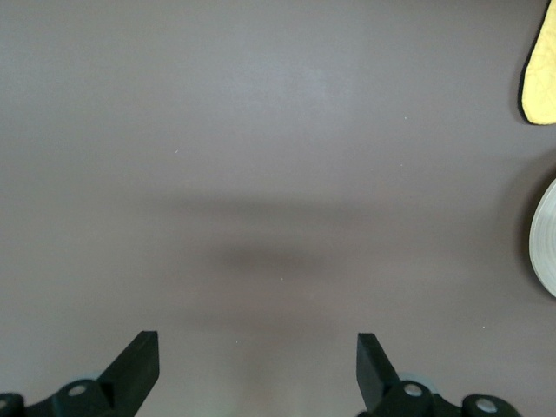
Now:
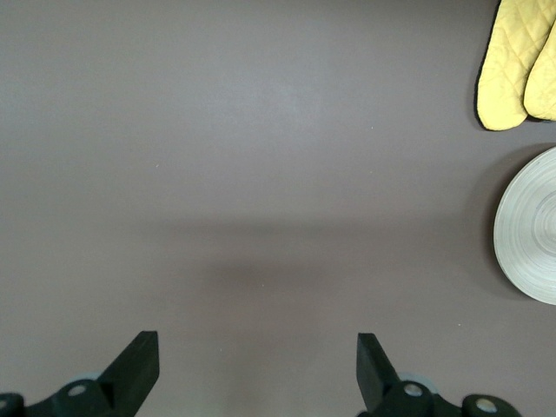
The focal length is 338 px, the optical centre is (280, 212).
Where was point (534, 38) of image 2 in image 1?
out of view
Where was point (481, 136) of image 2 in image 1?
[524, 130]
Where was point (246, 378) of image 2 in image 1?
[260, 372]
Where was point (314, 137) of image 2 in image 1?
[343, 126]
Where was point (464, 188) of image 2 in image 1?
[500, 186]
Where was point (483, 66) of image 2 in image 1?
[532, 52]
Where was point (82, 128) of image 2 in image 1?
[99, 108]
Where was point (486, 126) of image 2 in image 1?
[530, 119]
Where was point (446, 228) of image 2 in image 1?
[478, 227]
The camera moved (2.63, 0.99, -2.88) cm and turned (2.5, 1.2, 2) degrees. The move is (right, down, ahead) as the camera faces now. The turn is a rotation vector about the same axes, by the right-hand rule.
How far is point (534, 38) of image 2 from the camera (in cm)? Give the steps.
Same point in image 1: out of view, so can't triangulate
Estimated depth ~ 53.9 cm
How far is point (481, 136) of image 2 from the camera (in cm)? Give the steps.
Same point in image 1: (524, 130)
Lens distortion: small
Without the rotation = (524, 130) rotated by (-2.5, -1.2, -2) degrees = (508, 138)
Disparity in x = 508 - 481 = 27 px
Pixels from centre = 508 - 280 = 228 px
Depth = (focal length * move right - pixels from centre * move ahead) / disparity = (338 * 2.63 - 228 * (-2.88)) / 27 = (888.94 - (-656.64)) / 27 = 1545.58 / 27 = 57.2 cm
